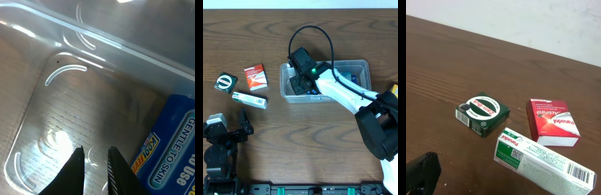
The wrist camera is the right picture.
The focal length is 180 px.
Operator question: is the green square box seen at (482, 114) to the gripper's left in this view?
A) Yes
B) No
A
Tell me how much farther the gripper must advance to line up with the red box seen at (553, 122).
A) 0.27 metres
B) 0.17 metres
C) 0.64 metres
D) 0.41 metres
B
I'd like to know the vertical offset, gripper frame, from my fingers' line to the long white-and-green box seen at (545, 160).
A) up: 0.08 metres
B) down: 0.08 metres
B
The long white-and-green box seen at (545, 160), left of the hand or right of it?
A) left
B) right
B
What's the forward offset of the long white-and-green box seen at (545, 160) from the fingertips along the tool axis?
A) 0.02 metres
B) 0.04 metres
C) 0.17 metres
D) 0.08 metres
D
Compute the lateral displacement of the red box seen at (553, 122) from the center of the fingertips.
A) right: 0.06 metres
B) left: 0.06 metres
A
